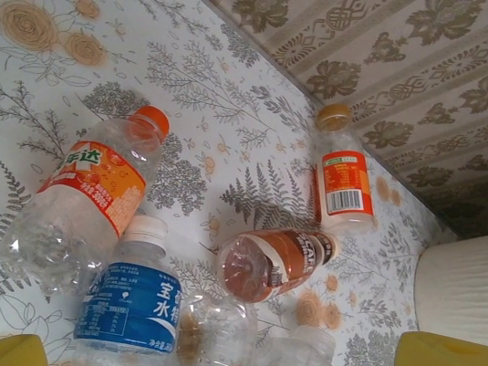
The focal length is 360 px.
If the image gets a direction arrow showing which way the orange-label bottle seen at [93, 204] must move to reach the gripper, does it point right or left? right
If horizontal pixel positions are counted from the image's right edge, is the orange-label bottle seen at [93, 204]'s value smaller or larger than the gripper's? larger
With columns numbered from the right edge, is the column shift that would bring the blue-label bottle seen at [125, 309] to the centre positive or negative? negative
